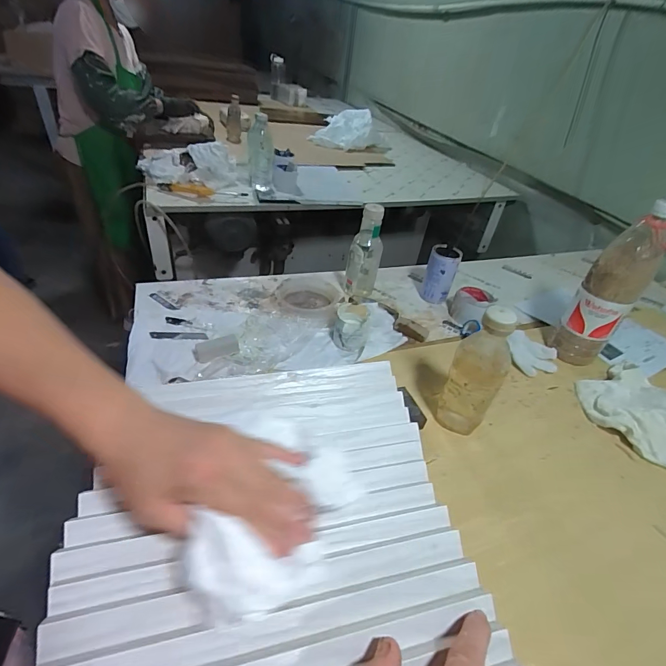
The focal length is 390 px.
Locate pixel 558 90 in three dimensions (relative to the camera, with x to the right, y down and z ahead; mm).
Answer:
(787, -846, 1341)

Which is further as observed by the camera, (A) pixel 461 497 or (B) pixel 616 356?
(B) pixel 616 356

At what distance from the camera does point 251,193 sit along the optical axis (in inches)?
46.83

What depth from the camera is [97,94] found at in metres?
1.248

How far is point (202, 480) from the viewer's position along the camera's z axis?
0.246 meters

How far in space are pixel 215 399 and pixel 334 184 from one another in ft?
3.904

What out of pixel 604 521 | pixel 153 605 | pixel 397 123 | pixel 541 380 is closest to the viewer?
pixel 153 605

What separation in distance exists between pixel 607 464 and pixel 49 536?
1486mm

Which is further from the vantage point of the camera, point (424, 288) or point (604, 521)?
point (424, 288)

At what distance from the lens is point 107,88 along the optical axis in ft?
4.030

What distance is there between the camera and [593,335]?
70.6 cm

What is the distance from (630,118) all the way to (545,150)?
0.295 meters

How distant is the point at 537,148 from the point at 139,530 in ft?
6.008

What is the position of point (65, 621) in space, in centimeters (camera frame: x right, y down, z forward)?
(-16.1, 17.3, 23.2)

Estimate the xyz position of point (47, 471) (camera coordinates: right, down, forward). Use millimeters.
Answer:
(-986, 478, 1332)

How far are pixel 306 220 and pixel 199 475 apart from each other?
150.1cm

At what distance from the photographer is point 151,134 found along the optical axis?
4.669 feet

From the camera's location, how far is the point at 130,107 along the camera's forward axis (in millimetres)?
1287

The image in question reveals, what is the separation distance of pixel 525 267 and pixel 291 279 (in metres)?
0.697

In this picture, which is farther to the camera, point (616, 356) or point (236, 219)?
point (236, 219)

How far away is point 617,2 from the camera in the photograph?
42.91 inches

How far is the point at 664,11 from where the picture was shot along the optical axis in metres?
1.013

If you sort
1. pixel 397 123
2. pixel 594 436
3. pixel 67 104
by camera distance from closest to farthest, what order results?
pixel 594 436 < pixel 67 104 < pixel 397 123
